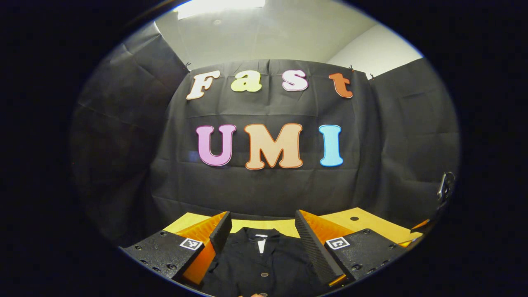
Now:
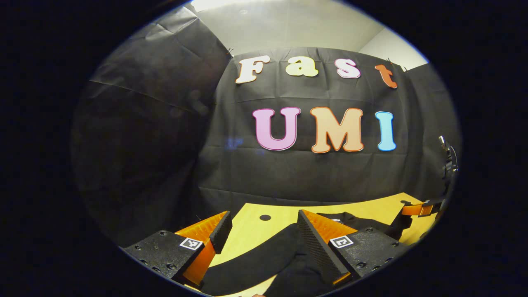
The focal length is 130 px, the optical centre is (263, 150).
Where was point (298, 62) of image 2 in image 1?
[245, 77]
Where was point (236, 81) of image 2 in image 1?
[187, 97]
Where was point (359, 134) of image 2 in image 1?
[296, 150]
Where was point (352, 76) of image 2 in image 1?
[297, 89]
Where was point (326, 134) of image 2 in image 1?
[260, 151]
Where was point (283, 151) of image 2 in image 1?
[221, 167]
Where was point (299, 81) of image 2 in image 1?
[241, 97]
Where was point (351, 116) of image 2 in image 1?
[288, 131]
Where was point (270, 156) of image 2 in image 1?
[211, 170]
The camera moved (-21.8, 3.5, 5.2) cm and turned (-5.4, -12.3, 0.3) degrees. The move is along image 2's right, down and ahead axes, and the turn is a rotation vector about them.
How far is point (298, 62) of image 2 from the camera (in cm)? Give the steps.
Same point in image 1: (245, 77)
Lens distortion: too large to triangulate
Estimated depth ≈ 72.3 cm
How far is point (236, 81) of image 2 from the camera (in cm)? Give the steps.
Same point in image 1: (187, 97)
Lens distortion: too large to triangulate
Estimated depth ≈ 84.0 cm
